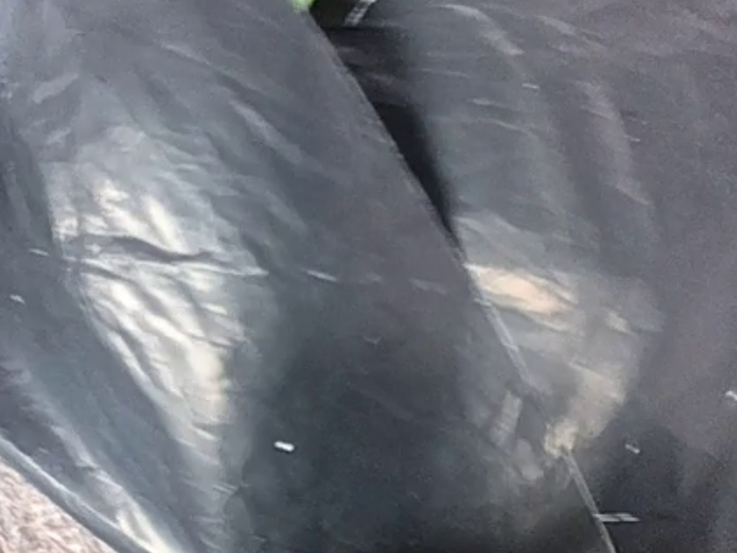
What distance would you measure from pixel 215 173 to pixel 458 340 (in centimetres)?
4.9

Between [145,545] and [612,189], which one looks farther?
[145,545]

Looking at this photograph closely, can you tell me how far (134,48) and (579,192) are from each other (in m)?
0.085

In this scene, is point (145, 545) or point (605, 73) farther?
point (145, 545)

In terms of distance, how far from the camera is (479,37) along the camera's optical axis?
0.273 feet

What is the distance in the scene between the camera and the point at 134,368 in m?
0.109

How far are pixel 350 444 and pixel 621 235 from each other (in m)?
0.053

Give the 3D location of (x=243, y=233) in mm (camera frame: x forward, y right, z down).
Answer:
(98, -21, -7)

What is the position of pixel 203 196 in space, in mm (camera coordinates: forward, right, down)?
(100, -28, -14)

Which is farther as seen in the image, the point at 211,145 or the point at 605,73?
the point at 211,145

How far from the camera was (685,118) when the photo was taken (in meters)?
0.074

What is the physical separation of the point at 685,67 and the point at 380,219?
5.0cm

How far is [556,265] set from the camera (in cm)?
8.1

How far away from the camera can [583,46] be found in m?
0.078

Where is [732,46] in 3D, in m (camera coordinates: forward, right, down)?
(0.070, 0.051, -0.033)

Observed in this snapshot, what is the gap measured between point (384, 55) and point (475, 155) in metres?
0.021

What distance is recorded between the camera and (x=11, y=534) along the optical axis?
132 mm

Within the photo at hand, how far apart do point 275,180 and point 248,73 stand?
19mm

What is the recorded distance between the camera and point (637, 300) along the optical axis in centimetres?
7.8

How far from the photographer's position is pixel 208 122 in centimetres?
10.0

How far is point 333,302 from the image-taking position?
9.4cm
